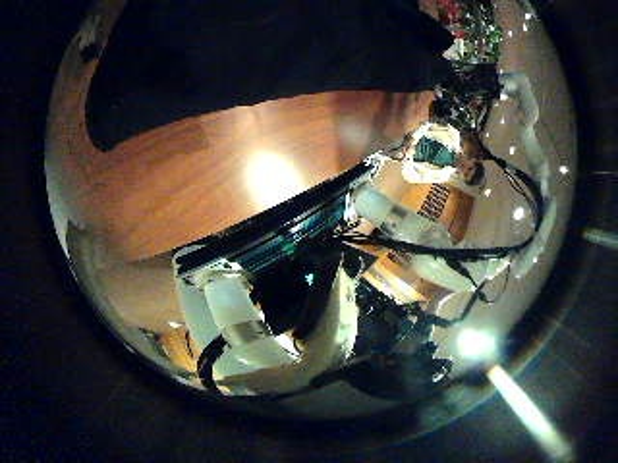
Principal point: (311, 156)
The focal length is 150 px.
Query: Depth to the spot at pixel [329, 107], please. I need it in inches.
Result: 7.0
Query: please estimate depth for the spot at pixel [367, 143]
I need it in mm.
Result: 271
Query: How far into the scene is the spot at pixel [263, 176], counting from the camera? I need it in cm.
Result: 15.7
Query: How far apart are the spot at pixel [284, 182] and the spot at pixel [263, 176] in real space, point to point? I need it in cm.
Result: 3.2
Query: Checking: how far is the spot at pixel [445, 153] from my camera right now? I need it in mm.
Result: 853
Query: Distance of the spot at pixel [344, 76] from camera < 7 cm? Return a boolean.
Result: false
